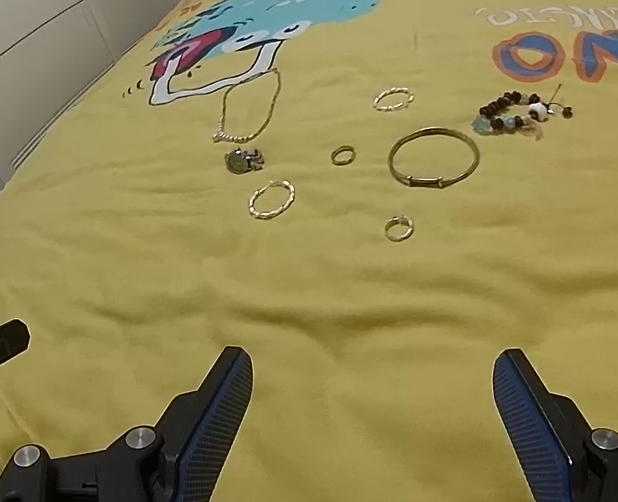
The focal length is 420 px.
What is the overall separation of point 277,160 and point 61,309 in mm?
248

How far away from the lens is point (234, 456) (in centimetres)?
20.5

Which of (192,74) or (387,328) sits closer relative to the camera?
(387,328)

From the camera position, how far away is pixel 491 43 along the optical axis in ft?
1.307

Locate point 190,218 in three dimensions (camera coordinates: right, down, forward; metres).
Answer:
(-0.103, -0.027, 0.356)

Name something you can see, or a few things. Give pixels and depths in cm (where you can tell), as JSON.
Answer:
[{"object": "chain necklace", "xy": [254, 110]}, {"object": "twisted hoop", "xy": [271, 199]}, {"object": "dark pendant", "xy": [244, 161], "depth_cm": 38.4}, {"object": "beaded bracelet", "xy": [513, 117]}, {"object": "yellow bedspread", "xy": [363, 325], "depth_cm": 23.2}, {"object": "gold bangle", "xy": [433, 158]}]

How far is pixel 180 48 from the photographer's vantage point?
2.494 feet

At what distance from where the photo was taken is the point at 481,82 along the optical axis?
1.153 ft

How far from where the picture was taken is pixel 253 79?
505mm

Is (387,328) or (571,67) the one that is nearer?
(387,328)

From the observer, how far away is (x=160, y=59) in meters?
0.773

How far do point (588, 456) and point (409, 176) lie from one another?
254 mm

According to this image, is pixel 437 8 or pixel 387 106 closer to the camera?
pixel 387 106

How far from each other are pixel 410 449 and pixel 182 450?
0.133m

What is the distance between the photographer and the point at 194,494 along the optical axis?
7.3cm

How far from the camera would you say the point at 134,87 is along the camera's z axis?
2.341 feet

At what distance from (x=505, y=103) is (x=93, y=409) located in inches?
15.91

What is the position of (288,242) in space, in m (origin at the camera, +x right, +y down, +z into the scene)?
(-0.014, -0.006, 0.296)
